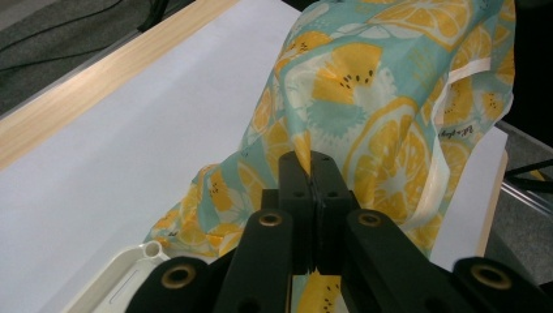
The 3D distance between the cloth at [364, 98] and point [93, 112] comes to 14.2 in.
The distance between the lens and point [123, 291] is 10.7 in.
From where the picture was taken, point [127, 240] is about 11.6 in away.
Seen from the camera, point [39, 80] lies at a depth of 41.9 in.
From where the picture was taken, the cloth at [364, 98] is about 4.3 in away.
Of point [93, 112] and point [94, 42], the lower depth value goes to point [93, 112].
